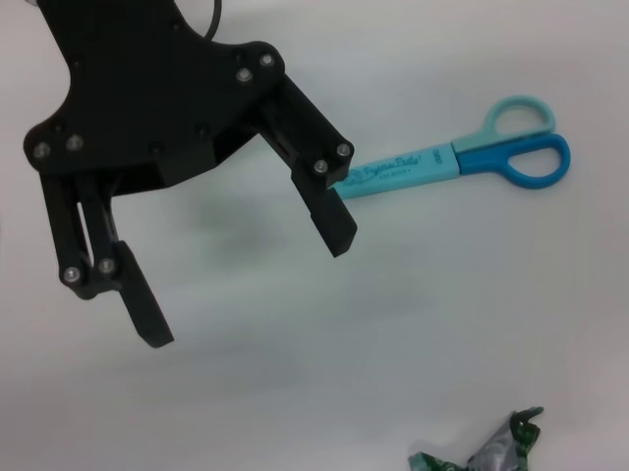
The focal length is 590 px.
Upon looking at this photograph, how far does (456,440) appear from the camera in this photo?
24.6 cm

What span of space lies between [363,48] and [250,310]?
0.555 ft

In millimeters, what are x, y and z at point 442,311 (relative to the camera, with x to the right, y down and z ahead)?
(55, 34, 271)

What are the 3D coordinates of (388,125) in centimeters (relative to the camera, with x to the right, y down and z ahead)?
(3.6, -6.1, 32.1)

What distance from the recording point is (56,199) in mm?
171

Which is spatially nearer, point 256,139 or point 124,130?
point 124,130

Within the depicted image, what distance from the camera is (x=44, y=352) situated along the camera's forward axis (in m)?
0.288

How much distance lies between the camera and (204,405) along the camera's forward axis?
266mm

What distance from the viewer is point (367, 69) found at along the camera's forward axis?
0.341 m

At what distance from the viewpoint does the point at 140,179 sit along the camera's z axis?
0.177m

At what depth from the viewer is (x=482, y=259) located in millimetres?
280

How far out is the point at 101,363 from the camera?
281 mm

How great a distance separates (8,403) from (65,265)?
14.9 cm

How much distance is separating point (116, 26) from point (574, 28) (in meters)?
0.264

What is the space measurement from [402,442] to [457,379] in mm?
36

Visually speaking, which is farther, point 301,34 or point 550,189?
point 301,34

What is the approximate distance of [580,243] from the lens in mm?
277

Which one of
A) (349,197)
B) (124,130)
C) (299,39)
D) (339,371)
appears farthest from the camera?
(299,39)

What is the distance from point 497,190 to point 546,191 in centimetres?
2.3

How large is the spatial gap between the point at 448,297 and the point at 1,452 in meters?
0.213

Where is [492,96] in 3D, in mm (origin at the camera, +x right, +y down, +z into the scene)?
(92, -75, 320)

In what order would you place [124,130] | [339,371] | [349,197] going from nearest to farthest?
[124,130], [339,371], [349,197]

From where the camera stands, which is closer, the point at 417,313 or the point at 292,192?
the point at 417,313
